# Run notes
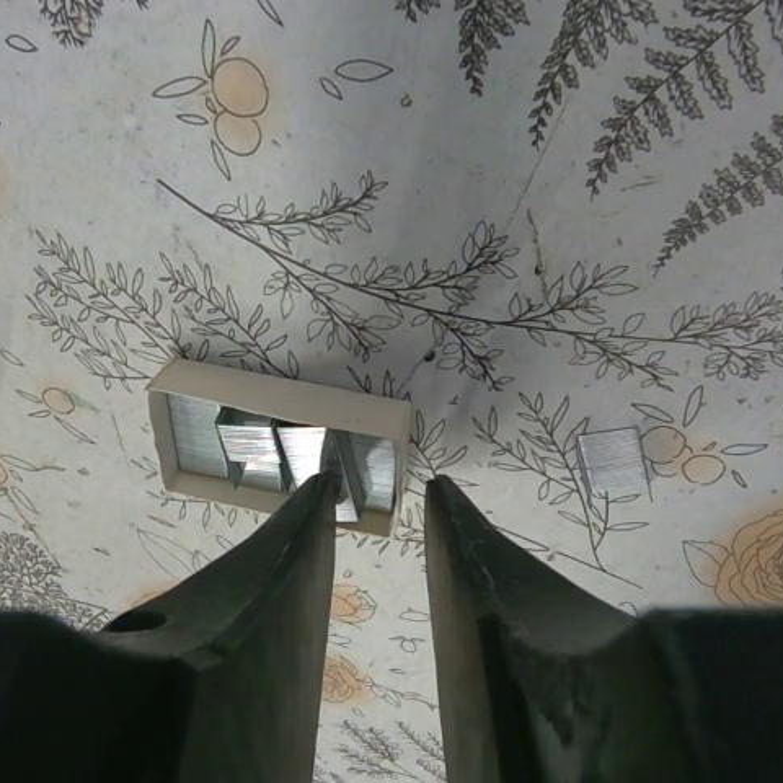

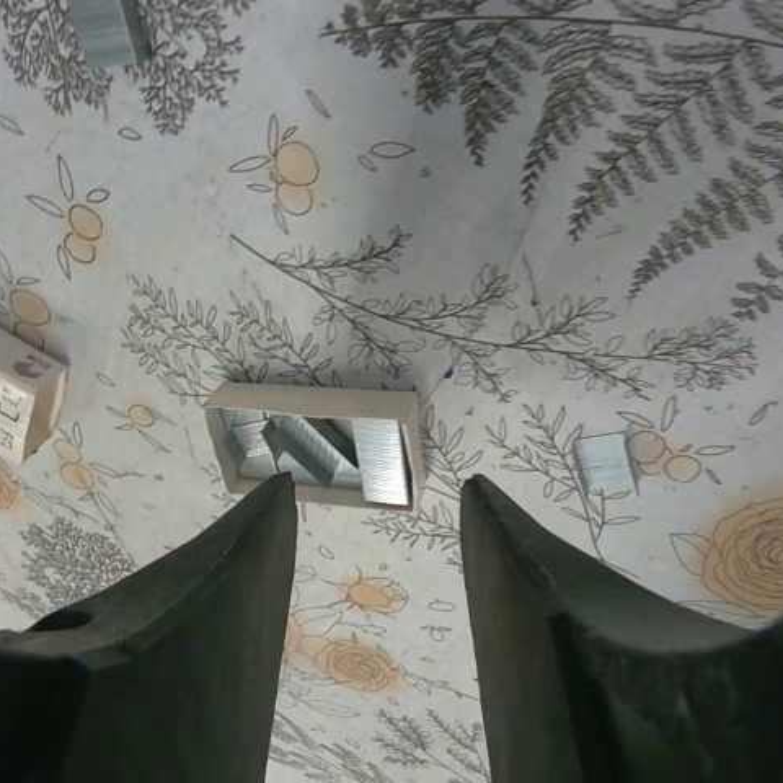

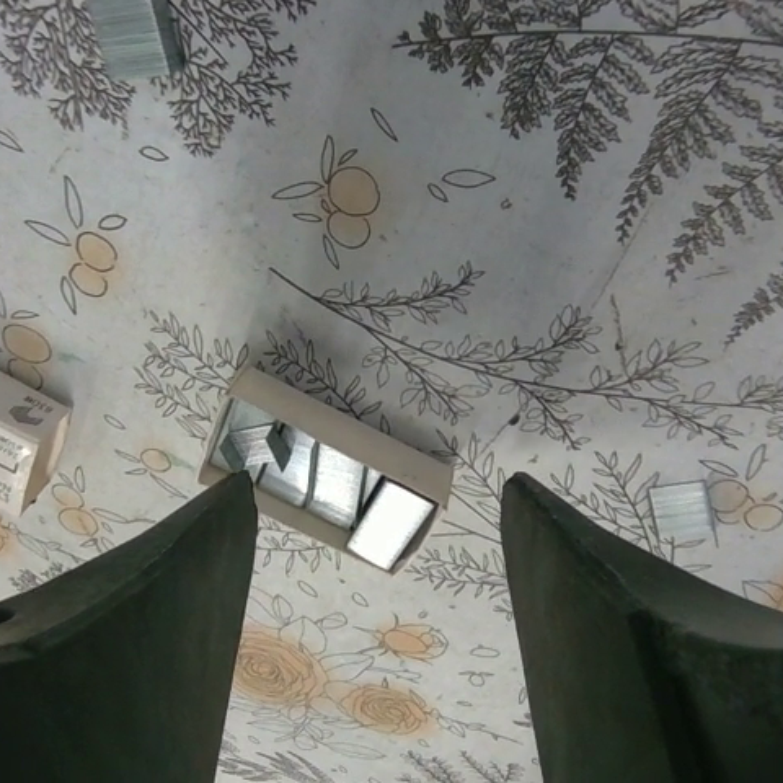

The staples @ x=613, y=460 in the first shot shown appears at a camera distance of 0.148 m.
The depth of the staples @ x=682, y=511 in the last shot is 0.162 m.
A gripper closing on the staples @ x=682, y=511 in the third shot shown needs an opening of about 0.013 m.
